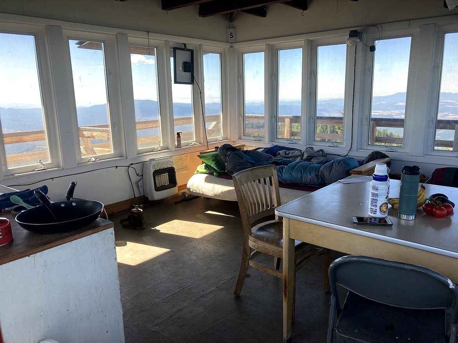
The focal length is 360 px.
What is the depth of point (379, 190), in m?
1.748
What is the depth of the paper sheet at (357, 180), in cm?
258.0
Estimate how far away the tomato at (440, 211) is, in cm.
177.8
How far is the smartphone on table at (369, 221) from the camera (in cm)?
173.1
